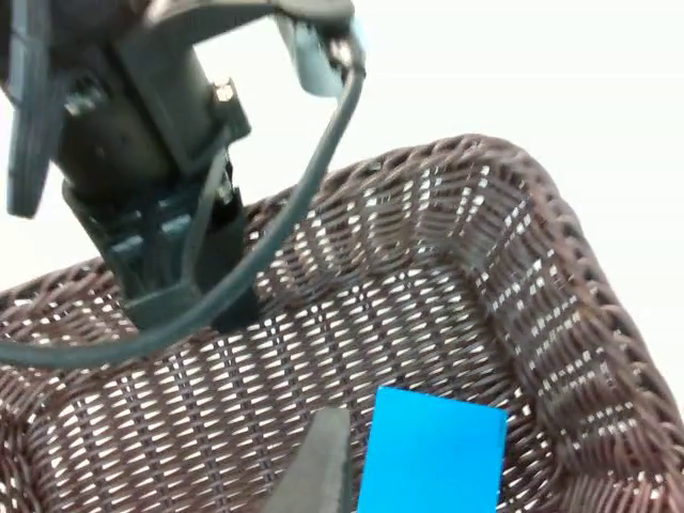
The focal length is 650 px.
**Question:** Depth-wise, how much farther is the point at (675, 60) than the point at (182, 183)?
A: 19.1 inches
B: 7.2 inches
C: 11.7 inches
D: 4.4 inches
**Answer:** C

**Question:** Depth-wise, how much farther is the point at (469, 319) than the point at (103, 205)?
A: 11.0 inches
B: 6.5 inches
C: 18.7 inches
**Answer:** B

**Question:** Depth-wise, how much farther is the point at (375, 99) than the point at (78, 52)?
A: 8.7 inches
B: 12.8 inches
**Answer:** B

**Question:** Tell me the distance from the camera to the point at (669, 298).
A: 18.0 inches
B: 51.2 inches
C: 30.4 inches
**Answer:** A

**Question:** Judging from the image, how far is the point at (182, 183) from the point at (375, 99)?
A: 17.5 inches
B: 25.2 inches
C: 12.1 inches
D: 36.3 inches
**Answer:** C

